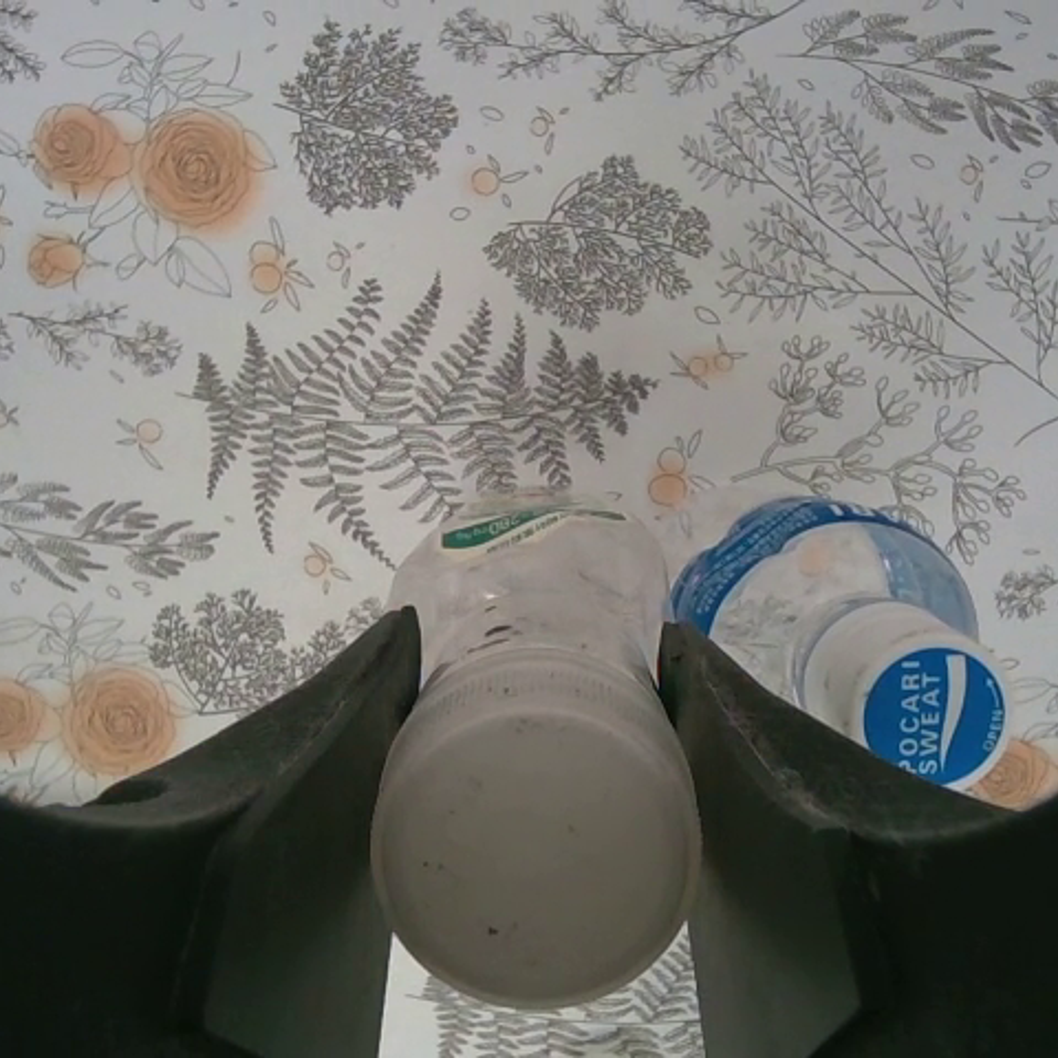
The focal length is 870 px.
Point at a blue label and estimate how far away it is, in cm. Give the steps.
Location: (935, 710)
Edge pixels: (876, 681), (1000, 743)
Apparent size = √((1000 - 876)² + (743 - 681)²) = 139 px
Actual size ≈ 2.4 cm
Depth = focal length · actual size / apparent size = 870 · 2.4 / 139 = 15.0 cm
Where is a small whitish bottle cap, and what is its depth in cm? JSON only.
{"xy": [891, 677], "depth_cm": 14.5}
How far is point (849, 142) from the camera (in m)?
0.293
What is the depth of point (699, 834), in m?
0.105
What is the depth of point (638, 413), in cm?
30.0
